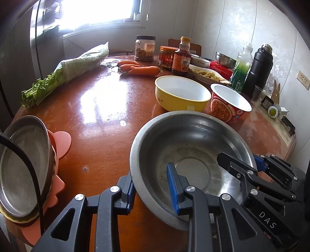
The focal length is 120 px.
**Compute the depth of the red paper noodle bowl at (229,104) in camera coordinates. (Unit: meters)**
0.190

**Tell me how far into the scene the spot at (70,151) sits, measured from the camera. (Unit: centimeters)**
14.3

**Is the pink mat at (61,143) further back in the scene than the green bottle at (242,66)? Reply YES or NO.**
NO

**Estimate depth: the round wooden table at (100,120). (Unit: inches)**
7.6

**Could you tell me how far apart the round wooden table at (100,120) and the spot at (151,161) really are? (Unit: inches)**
4.8

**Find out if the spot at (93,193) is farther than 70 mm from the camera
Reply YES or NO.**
YES

